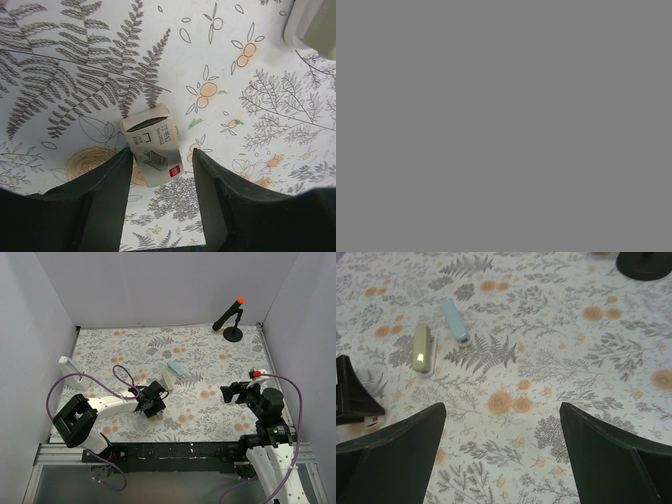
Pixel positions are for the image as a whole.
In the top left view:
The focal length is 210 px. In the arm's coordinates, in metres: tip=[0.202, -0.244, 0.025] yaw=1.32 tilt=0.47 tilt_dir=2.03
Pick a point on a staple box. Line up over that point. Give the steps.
Staple box: pixel (152, 144)
Spot straight below the gripper: (161, 152)
Gap right in the image ≈ -0.010 m
Gap up in the image ≈ 0.014 m
Image right, in the arm's axes = (cos(yaw), sin(yaw)) = (cos(1.32), sin(1.32)) = (0.248, 0.969)
Image up, in the arm's axes = (-sin(yaw), cos(yaw)) = (-0.969, 0.248)
Move = gap right × image right + gap up × image up = -0.010 × (0.248, 0.969) + 0.014 × (-0.969, 0.248) = (-0.016, -0.006) m
Goal = tip + move = (0.202, -0.244) + (-0.016, -0.006) = (0.186, -0.250) m
Length of the move = √((-0.016)² + (-0.006)²) = 0.017 m
Lined up before the move (within 0.02 m)? 0.017 < 0.02, so yes
